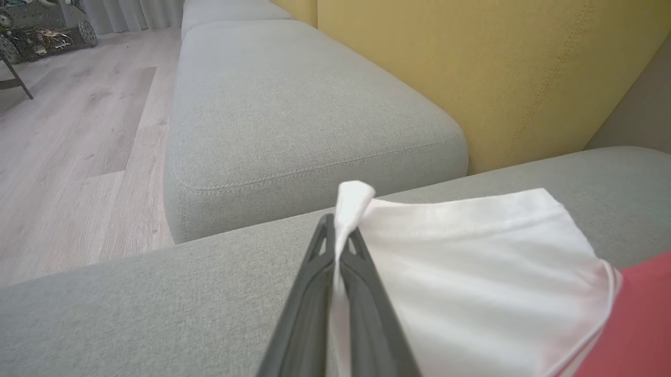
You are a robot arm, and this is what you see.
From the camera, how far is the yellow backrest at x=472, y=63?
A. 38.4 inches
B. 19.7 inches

B

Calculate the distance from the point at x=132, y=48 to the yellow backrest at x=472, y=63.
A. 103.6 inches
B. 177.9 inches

A

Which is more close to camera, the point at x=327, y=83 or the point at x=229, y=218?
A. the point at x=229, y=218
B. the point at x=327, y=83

A

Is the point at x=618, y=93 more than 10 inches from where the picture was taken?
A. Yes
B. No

A

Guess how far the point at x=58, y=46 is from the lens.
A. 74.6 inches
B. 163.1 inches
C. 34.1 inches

A

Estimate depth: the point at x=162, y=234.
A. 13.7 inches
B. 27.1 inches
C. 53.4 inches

B

